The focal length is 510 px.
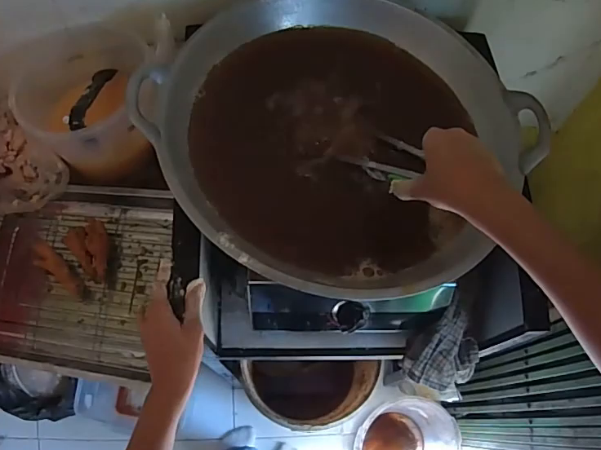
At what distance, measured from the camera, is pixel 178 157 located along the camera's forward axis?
0.56m

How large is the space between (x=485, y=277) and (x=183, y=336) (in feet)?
1.39

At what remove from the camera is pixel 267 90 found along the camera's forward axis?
0.62 meters

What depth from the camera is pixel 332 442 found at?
50.63 inches

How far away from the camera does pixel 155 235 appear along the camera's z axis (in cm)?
73.8

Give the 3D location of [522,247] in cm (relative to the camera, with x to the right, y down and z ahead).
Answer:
(17.9, 1.2, 37.8)

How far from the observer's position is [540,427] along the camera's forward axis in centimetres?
81.3

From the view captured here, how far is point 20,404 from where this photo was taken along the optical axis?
3.634ft

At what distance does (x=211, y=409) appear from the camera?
1.27 metres

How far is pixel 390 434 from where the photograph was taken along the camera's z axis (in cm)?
130.2

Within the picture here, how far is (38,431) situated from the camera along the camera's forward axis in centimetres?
123.6

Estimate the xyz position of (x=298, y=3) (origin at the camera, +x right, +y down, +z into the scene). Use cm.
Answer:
(0.7, -30.3, 64.0)

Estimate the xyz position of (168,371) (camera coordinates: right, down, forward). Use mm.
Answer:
(-126, 140, 459)
